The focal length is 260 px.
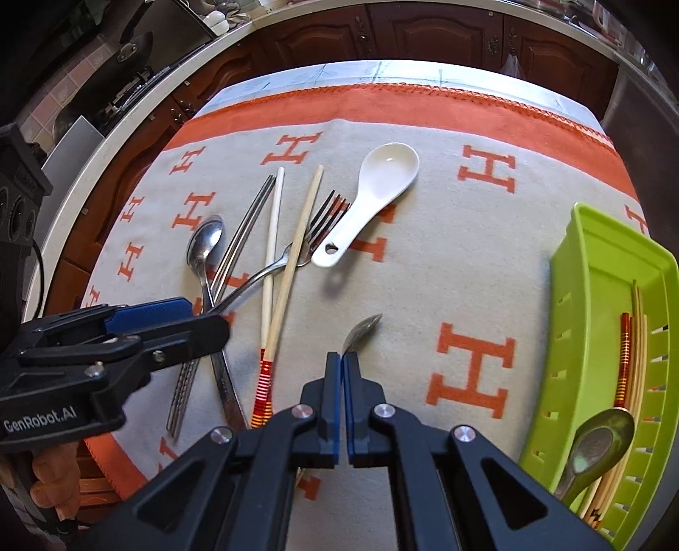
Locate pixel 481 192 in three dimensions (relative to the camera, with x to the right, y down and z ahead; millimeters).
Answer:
(99, -70, 154)

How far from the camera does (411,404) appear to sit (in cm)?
12.4

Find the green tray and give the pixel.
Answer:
(594,237)

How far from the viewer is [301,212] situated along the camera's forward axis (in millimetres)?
183

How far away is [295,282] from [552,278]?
0.167 meters

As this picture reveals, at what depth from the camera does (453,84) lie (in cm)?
21.3

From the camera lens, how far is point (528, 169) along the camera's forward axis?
0.497ft

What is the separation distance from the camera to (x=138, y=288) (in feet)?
0.687

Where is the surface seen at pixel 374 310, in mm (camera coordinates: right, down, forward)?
(19, 11, 146)

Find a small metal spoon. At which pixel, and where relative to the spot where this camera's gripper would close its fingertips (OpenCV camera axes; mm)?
[361,332], offset (10, -15, 11)

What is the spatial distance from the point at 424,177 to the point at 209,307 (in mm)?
181

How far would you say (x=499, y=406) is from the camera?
111 mm

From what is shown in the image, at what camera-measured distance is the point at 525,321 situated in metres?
0.121

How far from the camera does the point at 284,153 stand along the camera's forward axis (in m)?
0.214

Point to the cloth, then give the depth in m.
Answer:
[425,271], 0.146 m

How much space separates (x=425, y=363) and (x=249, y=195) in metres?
0.190

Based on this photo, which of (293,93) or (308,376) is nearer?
(308,376)

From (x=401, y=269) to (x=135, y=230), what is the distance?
1.061 ft

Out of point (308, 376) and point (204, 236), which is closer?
point (308, 376)

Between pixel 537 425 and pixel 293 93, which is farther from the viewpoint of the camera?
pixel 293 93
